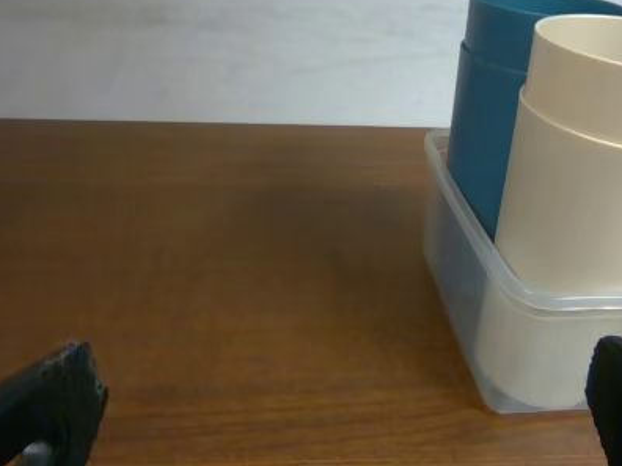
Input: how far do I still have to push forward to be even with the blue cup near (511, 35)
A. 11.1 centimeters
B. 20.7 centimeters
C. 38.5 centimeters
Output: B
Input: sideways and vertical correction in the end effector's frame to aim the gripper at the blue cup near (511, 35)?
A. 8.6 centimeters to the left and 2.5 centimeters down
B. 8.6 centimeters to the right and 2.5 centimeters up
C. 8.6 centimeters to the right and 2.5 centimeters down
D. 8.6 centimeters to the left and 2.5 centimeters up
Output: B
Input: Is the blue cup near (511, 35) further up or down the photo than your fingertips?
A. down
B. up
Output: B
